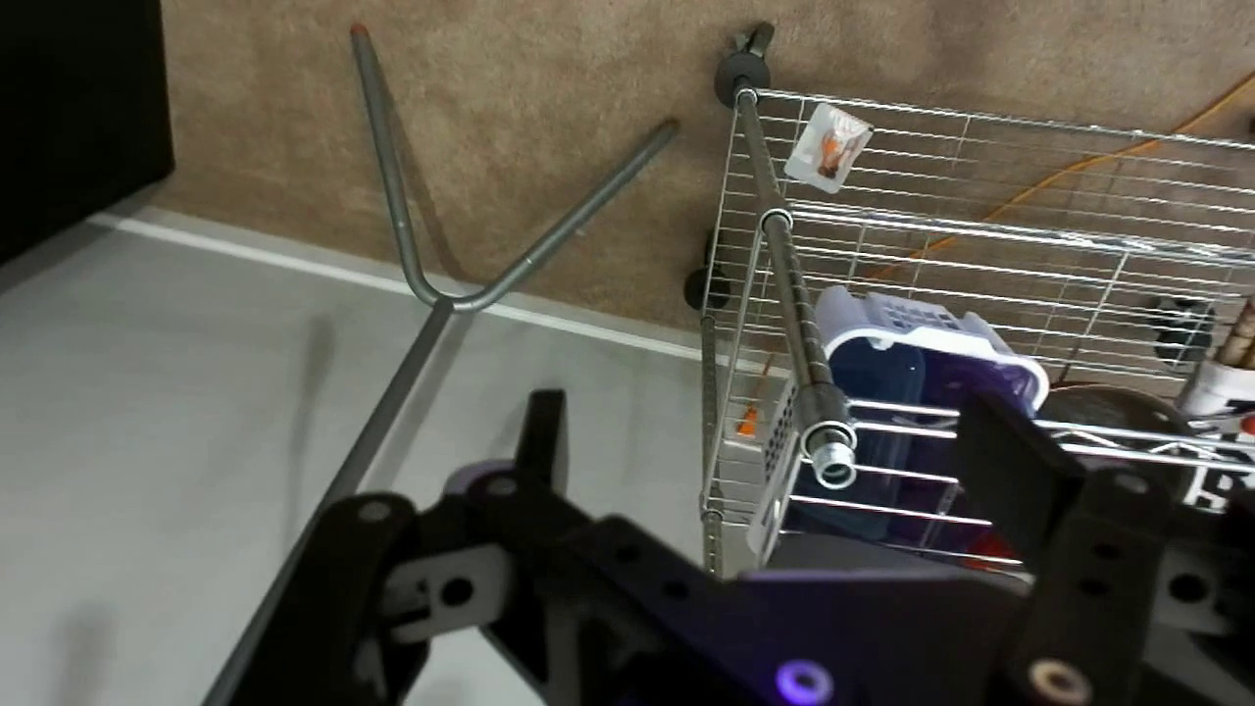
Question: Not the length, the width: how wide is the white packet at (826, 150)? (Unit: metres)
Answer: 0.089

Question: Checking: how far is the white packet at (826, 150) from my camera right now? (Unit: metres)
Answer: 1.085

